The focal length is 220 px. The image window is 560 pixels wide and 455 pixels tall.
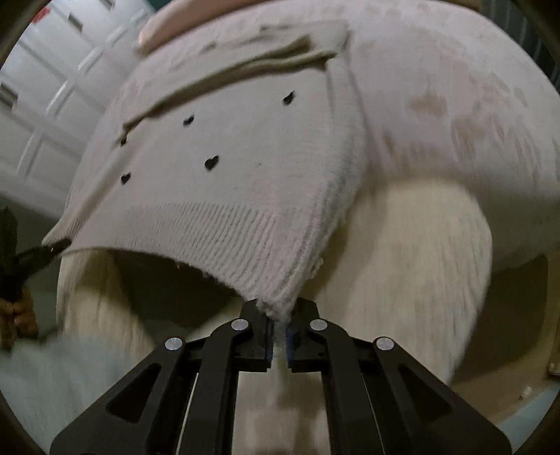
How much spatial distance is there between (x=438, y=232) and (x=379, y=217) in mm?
63

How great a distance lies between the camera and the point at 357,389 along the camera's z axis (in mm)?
45

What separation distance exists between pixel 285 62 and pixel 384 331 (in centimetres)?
36.2

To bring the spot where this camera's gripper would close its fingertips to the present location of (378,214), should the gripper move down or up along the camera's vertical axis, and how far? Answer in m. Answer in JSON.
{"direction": "up", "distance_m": 0.048}

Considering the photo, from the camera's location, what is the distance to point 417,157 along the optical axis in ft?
0.611

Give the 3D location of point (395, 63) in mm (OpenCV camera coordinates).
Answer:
(182, -258, 227)

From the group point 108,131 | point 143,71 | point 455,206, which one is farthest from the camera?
point 143,71

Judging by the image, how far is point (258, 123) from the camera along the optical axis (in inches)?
8.72

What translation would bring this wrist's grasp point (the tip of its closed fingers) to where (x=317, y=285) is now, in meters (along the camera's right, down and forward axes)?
(0.032, 0.015, 0.053)

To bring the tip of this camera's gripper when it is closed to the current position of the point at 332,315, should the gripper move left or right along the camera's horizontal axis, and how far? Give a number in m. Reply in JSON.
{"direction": "right", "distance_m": 0.044}

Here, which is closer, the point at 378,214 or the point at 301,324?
the point at 301,324

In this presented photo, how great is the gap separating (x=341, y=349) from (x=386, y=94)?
0.938 feet

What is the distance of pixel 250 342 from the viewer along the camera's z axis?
0.243 feet

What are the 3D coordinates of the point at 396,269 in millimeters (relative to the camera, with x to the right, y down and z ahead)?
(102, 37, 166)

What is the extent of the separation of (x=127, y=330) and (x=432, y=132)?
1.529 ft

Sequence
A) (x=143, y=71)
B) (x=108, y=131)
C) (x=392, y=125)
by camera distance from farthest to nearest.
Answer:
(x=143, y=71)
(x=108, y=131)
(x=392, y=125)

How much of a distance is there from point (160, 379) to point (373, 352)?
0.074 m

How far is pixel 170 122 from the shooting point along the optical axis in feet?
1.003

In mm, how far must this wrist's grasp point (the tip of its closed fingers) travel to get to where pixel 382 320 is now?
101

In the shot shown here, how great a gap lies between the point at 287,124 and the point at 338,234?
12.0 centimetres

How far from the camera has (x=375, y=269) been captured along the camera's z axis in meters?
0.172

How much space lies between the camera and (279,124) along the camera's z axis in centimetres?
20.6

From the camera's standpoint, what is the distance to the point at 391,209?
182mm

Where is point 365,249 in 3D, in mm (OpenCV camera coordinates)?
(76, 19, 179)

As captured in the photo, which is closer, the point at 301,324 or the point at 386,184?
the point at 301,324

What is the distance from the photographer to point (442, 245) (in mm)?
157

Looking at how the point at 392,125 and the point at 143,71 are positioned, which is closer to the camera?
the point at 392,125
